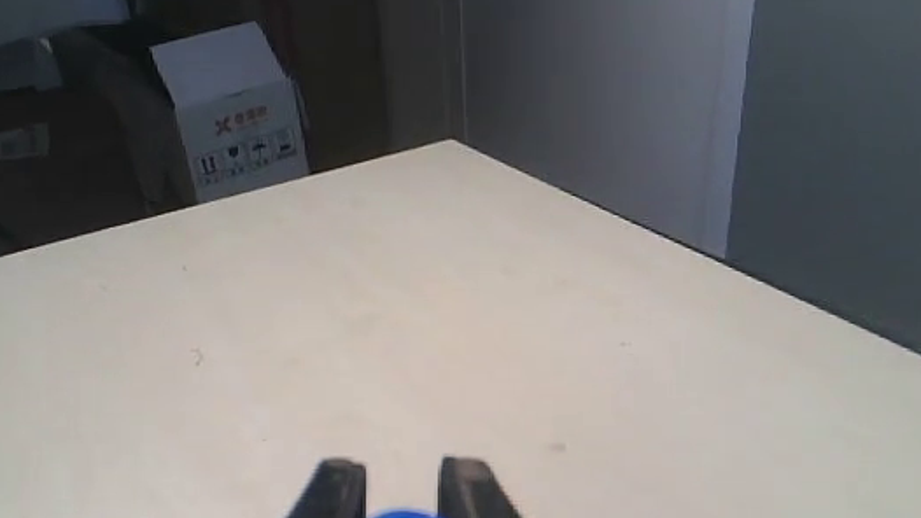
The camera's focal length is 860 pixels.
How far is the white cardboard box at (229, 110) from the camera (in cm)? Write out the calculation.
Physical size ≈ 21.2 cm
Endpoints: (177, 127), (294, 91)
Apparent size = sqrt((294 - 177)^2 + (127 - 91)^2) = 122 px
Distance = focal length * physical size / apparent size = 860 * 21.2 / 122 = 149.4 cm
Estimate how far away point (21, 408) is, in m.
0.453
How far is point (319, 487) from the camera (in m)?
0.105
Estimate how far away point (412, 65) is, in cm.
162.6
